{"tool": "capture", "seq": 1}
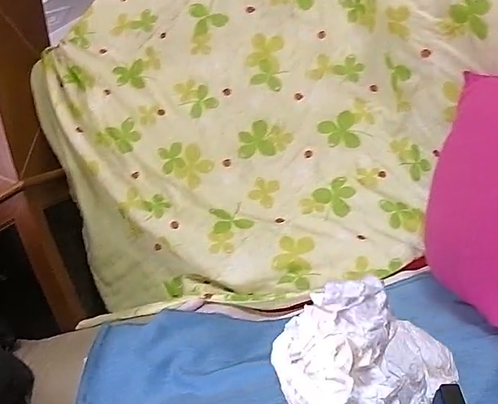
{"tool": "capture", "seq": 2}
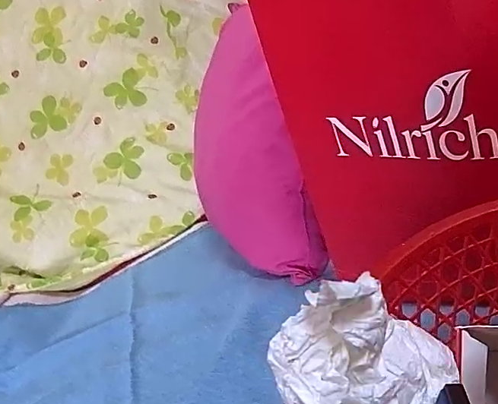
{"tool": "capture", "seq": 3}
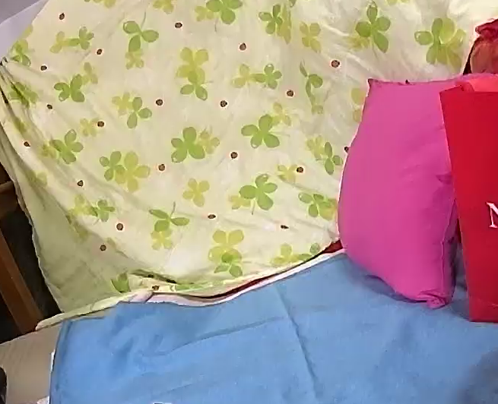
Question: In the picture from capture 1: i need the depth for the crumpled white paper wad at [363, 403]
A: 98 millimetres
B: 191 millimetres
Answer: A

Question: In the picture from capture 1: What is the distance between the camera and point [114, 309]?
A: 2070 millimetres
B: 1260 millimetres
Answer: B

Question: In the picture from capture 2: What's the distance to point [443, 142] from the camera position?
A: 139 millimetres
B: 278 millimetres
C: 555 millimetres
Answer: B

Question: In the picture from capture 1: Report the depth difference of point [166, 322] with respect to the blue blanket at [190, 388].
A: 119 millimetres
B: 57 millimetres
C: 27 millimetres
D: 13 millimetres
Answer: A

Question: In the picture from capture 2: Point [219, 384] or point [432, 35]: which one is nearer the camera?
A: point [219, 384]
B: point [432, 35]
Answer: B

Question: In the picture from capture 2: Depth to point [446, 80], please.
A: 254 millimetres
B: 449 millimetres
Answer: A

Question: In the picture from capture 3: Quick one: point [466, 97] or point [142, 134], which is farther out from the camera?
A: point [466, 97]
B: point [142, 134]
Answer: B

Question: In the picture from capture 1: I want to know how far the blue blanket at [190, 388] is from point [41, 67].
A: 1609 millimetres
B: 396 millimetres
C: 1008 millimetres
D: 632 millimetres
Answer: C

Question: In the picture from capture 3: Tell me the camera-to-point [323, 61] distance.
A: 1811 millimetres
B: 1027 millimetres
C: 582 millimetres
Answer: B

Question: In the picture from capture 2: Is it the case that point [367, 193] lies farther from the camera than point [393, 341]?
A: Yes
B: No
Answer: A

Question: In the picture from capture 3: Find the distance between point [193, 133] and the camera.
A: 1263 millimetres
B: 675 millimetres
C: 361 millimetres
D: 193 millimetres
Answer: A

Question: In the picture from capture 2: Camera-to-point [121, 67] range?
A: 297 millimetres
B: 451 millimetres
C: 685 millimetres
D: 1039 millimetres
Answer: D

